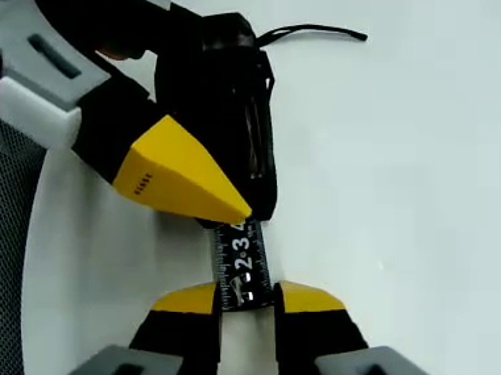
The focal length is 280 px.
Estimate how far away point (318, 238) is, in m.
0.139
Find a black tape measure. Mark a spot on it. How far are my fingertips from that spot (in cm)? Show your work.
Where the fingertips would meet: at (257, 280), depth: about 12.5 cm
Black tape measure: at (240, 262), depth: about 11.9 cm
Ahead = object depth - fingertip depth = 11.9 - 12.5 = -0.6 cm
Right of the fingertips: about -0.8 cm
Down from the fingertips: about -1.3 cm
Distance = sqrt(ahead^2 + right^2 + down^2) = sqrt((-0.6)^2 + (-0.8)^2 + (-1.3)^2) = 1.6 cm
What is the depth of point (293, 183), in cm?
15.8
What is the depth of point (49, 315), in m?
0.117
